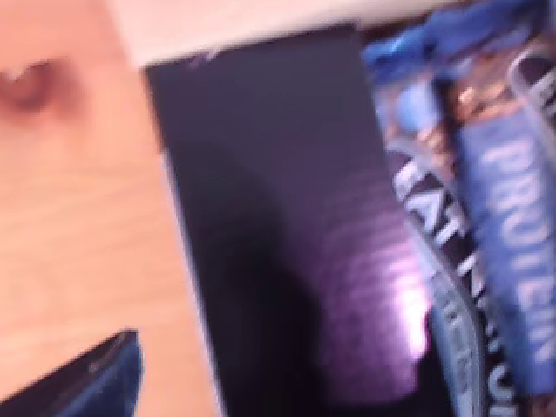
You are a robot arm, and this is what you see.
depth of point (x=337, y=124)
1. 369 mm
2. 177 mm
2.
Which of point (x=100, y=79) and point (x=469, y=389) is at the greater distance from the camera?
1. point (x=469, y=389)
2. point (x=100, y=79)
2.
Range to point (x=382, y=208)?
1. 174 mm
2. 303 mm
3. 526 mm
1.
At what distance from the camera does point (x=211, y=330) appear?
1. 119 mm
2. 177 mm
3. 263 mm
2.
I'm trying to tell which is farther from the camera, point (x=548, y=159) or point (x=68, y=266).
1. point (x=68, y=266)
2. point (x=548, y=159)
1.
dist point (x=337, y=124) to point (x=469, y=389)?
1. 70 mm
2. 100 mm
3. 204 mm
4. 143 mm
1.
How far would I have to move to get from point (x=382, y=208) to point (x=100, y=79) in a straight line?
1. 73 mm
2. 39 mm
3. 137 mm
3.
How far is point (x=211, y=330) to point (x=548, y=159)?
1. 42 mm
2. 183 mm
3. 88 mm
3.
